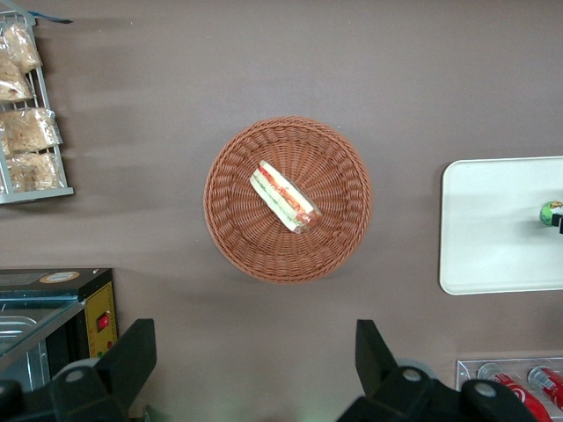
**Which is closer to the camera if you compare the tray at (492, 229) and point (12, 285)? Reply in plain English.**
Closer: point (12, 285)

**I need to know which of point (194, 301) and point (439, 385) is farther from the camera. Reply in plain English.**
Point (194, 301) is the farther one.

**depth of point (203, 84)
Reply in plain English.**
Roughly 0.588 metres from the viewpoint.

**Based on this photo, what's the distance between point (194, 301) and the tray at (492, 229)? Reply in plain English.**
That's roughly 0.578 metres.

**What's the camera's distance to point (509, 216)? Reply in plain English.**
Point (509, 216) sits about 0.634 metres away.

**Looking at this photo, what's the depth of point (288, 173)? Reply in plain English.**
It's about 0.602 metres away.

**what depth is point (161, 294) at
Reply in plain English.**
Estimated at 0.647 metres.

